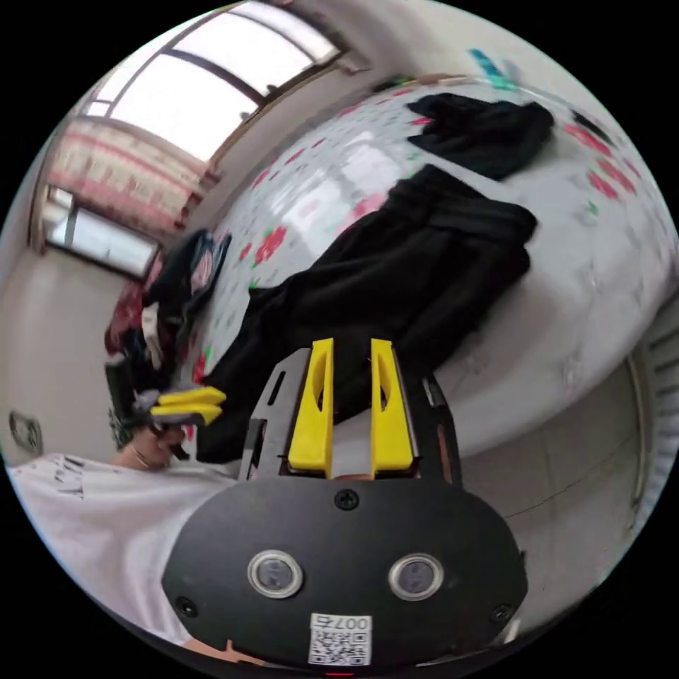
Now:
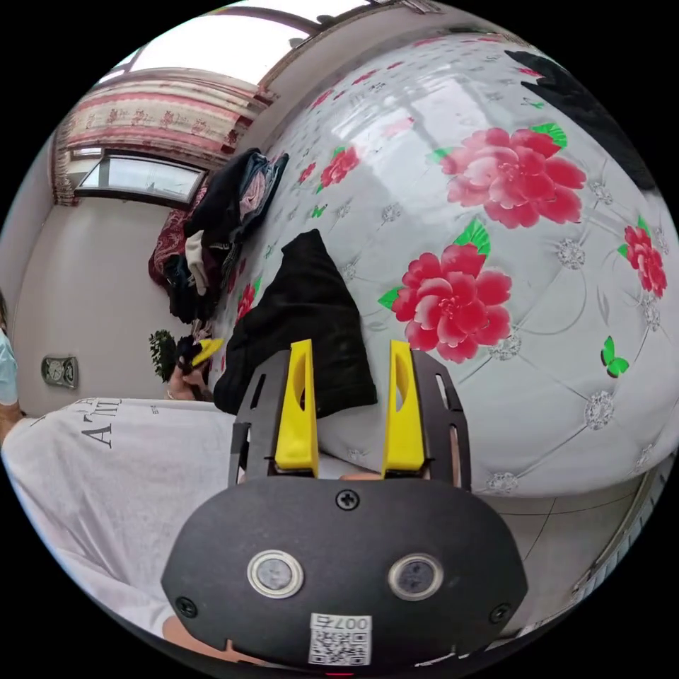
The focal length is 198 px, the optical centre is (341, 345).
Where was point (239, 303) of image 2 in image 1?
[193, 372]
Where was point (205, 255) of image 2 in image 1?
[160, 328]
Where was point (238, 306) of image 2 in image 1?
[192, 375]
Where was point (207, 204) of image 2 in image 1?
[163, 280]
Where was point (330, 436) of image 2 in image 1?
hidden
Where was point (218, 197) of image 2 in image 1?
[172, 274]
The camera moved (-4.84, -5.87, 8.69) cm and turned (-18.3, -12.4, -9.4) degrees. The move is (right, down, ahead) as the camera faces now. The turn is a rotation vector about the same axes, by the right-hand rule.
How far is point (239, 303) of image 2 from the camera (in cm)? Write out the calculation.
In image 1: (193, 372)
Lens distortion: too large to triangulate
Depth ≈ 72.4 cm
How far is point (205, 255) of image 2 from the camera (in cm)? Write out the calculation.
In image 1: (160, 328)
Lens distortion: too large to triangulate
Depth ≈ 77.9 cm
